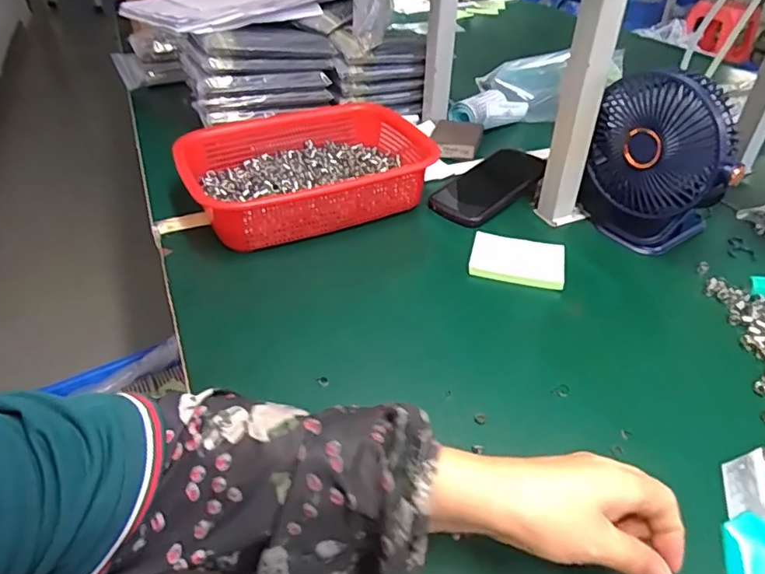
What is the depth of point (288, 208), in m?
0.615
